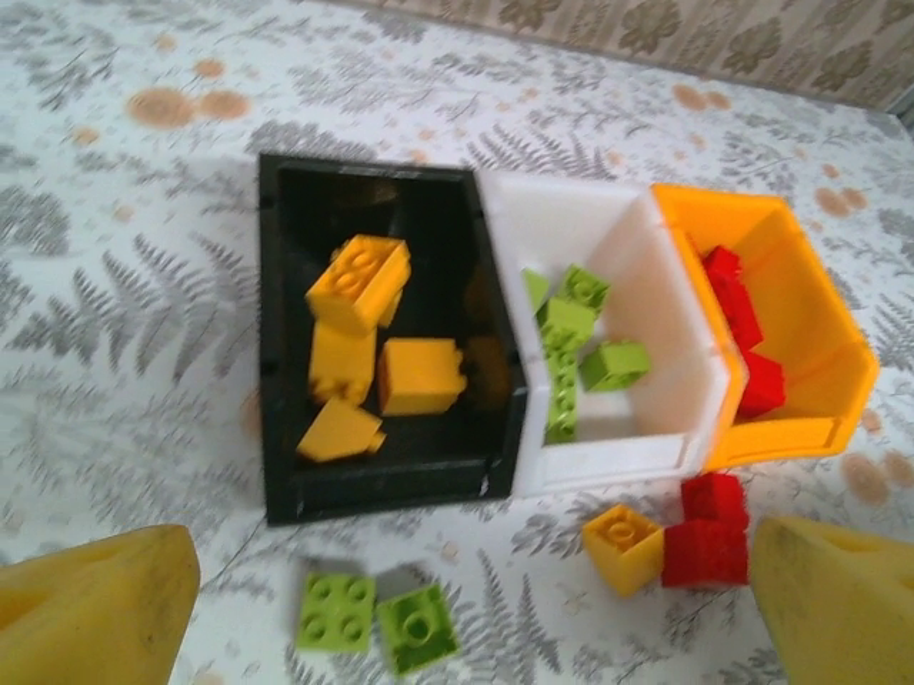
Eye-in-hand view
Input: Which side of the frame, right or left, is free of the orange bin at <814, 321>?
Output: left
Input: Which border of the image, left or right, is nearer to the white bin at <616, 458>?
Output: right
